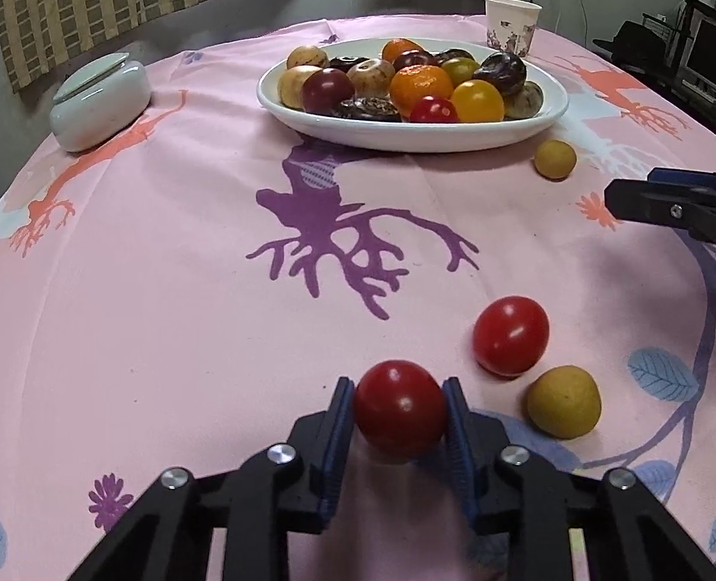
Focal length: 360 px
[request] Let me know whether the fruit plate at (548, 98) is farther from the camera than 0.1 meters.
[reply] yes
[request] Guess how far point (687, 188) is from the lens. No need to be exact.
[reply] 0.09 meters
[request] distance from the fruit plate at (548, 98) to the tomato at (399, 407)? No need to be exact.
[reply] 0.28 meters
